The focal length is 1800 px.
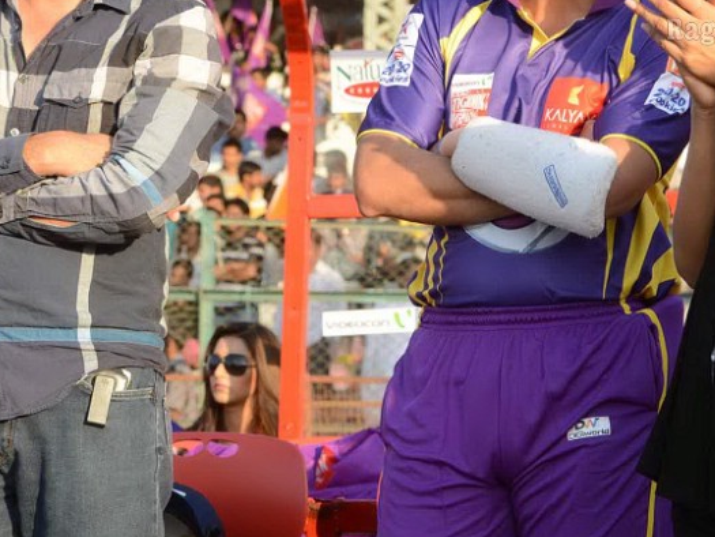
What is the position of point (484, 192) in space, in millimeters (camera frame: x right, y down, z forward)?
(250, -150, 3573)

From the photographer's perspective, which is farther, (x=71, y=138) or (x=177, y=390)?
(x=177, y=390)

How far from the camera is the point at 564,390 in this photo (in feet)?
11.7

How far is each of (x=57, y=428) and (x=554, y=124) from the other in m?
1.22

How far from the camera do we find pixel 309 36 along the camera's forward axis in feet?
20.3

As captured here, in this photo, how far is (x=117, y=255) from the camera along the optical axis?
3.38 m

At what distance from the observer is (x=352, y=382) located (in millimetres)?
6304

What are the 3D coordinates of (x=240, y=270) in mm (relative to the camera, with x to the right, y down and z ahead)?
(-601, 10, 9234)

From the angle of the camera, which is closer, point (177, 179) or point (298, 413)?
point (177, 179)

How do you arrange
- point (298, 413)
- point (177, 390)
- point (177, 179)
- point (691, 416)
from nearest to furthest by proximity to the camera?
point (691, 416) < point (177, 179) < point (298, 413) < point (177, 390)

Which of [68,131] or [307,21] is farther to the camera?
[307,21]

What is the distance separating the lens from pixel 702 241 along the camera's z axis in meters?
2.96

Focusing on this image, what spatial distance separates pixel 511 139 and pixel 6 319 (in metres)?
1.04

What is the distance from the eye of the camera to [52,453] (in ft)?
10.6

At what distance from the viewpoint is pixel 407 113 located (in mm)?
3837

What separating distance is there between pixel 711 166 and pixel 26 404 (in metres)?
1.26

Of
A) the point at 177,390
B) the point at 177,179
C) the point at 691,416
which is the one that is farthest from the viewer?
the point at 177,390

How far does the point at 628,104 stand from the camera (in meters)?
3.67

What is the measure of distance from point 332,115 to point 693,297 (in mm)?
3398

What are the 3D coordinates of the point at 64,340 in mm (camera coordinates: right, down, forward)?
(-532, 130, 3266)

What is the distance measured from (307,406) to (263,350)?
1.95ft

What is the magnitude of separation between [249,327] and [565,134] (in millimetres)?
3038

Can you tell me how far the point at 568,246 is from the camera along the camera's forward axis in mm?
3655
